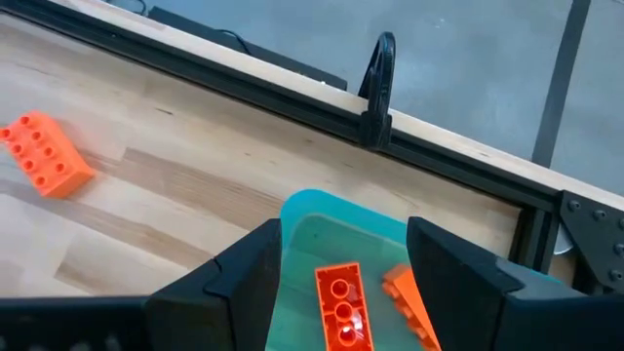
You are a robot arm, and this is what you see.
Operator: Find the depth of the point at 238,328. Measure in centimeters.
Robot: 6.5 centimeters
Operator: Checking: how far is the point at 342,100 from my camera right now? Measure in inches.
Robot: 10.9 inches
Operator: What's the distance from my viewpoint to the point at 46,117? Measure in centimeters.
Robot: 25.6 centimeters
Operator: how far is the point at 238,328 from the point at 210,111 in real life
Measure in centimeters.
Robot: 23.8 centimeters
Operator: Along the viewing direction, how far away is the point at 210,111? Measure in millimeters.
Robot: 273 millimeters
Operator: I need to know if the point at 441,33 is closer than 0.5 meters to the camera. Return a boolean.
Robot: false
